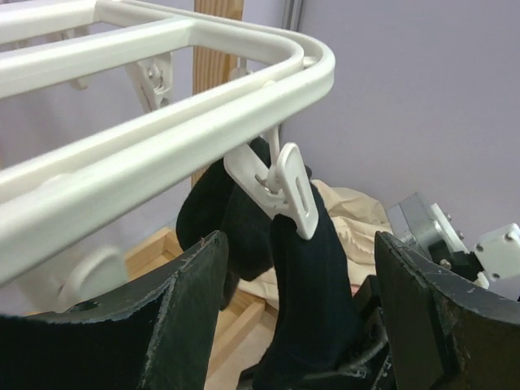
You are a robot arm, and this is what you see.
Operator: With only the camera's flash lighting them and equally reflective surfaces, which should I tell someone will look dimmer, the black sock near <318, 318> or the wooden post near <214, 62>?
Robot: The wooden post.
Operator: Suppose a detector swapped the horizontal pixel positions of the wooden post near <214, 62> and the black sock near <318, 318>, with x growing rightward. Would the x-value it gives the black sock near <318, 318> be too large or too small?
Robot: Too small.
Operator: Trimming the picture strip by strip from its bottom, does the black sock near <318, 318> survive longer than the wooden post near <214, 62>?
Robot: No.
